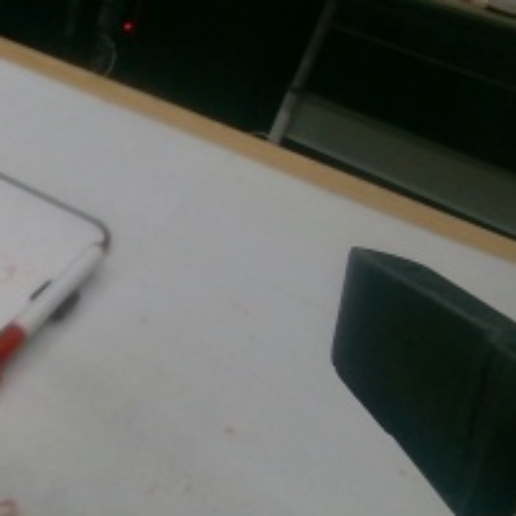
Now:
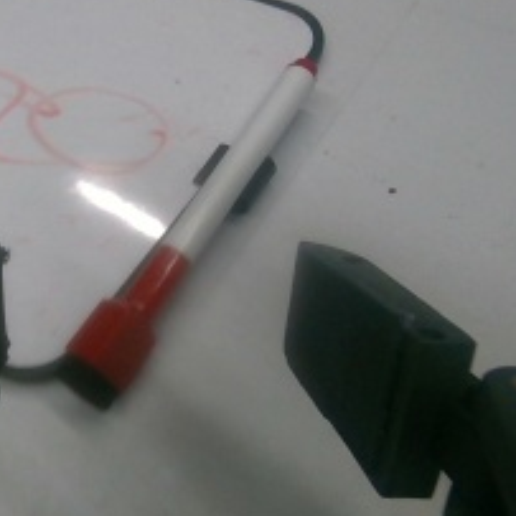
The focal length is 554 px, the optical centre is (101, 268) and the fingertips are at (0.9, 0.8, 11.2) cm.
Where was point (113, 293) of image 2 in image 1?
out of view
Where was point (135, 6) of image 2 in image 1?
out of view
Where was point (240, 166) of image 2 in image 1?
[59, 290]
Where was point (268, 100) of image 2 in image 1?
[77, 260]
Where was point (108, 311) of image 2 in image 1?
out of view
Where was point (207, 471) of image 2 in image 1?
[30, 459]
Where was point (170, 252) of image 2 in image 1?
[17, 328]
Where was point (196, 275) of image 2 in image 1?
[28, 349]
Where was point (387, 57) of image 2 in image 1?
[143, 254]
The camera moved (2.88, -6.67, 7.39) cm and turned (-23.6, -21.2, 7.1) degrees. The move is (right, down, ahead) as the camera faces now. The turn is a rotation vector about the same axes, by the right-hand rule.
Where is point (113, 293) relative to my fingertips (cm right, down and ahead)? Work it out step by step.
Match in image 1: out of view, so can't triangulate
Depth by eye ≈ 15.3 cm
Right of the camera = (x - centre x) · depth / focal length = (113 - 101) · 15.3 / 554 = 0.3 cm
Down from the camera = (y - centre y) · depth / focal length = (293 - 268) · 15.3 / 554 = 0.7 cm
Offset = (right, down, depth) - fingertips = (0.3, 0.7, 15.3) - (0.9, 0.8, 11.2) = (-0.6, -0.1, 4.1) cm
Between the fingers? no
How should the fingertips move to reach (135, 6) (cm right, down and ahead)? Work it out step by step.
Match in image 1: out of view, so can't triangulate
Depth by eye ≈ 20.5 cm
Right of the camera = (x - centre x) · depth / focal length = (135 - 101) · 20.5 / 554 = 1.3 cm
Down from the camera = (y - centre y) · depth / focal length = (6 - 268) · 20.5 / 554 = -9.7 cm
Offset = (right, down, depth) - fingertips = (1.3, -9.7, 20.5) - (0.9, 0.8, 11.2) = (0.4, -10.5, 9.3) cm
Between the fingers? no
